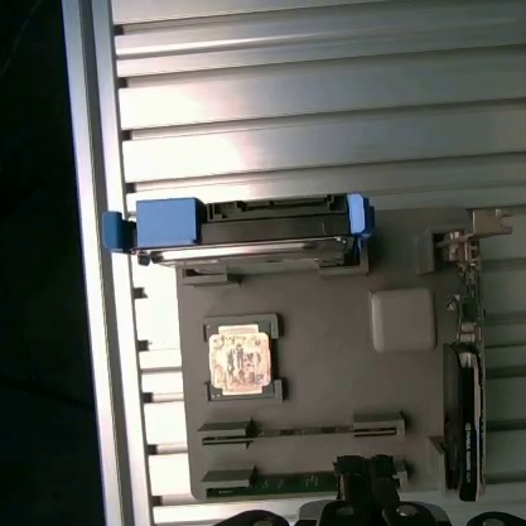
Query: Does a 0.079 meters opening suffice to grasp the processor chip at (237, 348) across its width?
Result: Yes.
